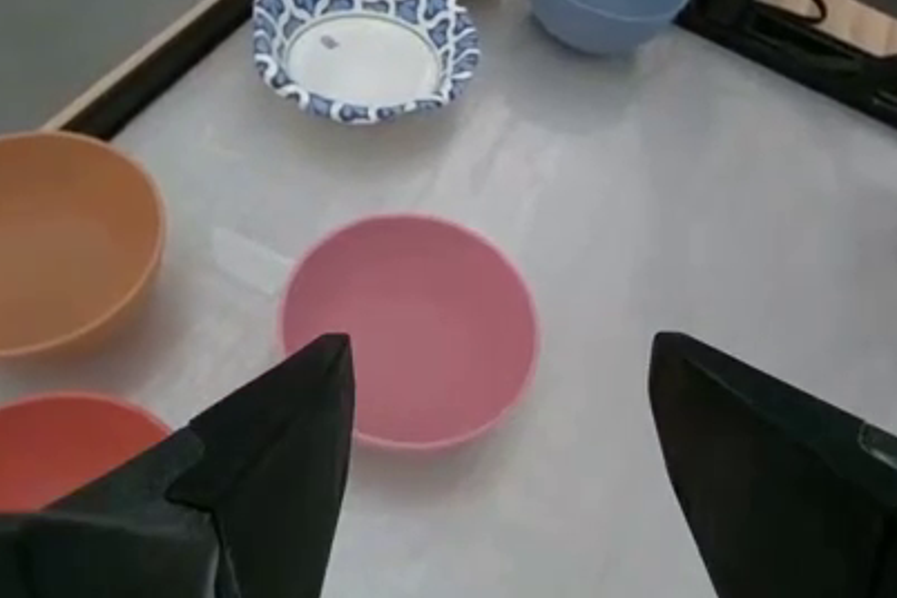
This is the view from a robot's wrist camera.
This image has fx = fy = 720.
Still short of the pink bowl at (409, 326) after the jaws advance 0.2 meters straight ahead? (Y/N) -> Y
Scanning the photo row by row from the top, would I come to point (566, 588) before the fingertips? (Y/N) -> N
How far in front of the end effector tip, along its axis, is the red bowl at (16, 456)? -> about 0.209 meters
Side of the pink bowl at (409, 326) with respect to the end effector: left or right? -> left
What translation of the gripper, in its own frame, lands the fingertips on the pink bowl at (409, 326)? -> 0.028 meters left; 0.157 meters down; 0.324 meters forward
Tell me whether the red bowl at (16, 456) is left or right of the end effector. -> left
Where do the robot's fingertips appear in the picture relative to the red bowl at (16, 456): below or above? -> above
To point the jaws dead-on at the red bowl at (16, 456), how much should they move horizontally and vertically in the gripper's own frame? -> 0.225 meters left; 0.173 meters down
